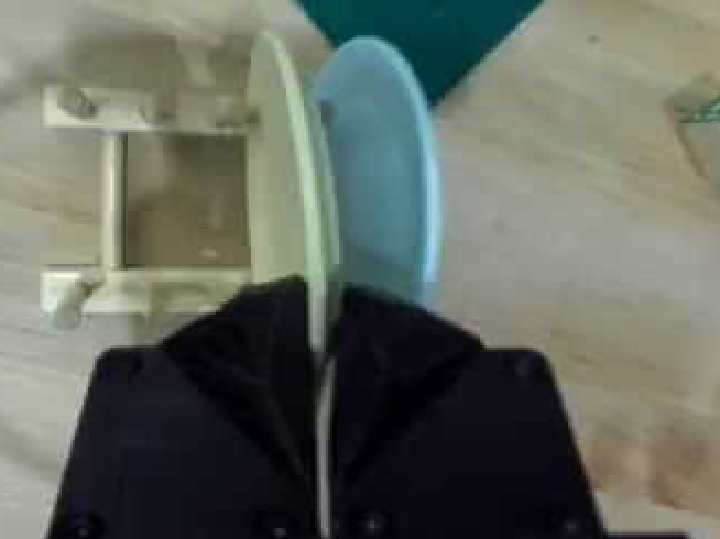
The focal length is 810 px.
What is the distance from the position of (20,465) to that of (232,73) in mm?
172

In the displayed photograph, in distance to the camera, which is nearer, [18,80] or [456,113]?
[18,80]

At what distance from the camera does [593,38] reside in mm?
351

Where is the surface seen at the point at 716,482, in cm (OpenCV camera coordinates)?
(16.8, 10.1, 39.4)

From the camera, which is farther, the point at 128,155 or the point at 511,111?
the point at 511,111

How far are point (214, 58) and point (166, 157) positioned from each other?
4.3cm

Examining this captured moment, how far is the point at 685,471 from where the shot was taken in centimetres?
38.9

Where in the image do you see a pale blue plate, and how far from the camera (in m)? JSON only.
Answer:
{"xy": [382, 179], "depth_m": 0.237}

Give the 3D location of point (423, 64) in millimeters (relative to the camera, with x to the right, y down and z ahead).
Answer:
(26, -84, 328)

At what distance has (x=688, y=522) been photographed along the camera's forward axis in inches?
15.42

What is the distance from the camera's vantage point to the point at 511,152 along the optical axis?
0.347 m

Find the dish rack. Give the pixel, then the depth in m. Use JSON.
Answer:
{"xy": [139, 190], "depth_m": 0.304}

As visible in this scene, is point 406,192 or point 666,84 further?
point 666,84

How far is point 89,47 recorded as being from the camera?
295 millimetres

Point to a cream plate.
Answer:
[282,168]

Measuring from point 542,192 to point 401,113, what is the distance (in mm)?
139

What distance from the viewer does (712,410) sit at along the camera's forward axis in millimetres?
389

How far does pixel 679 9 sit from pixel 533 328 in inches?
6.12

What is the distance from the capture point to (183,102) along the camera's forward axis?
0.291 meters

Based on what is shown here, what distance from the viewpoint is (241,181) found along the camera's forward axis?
31.5 cm
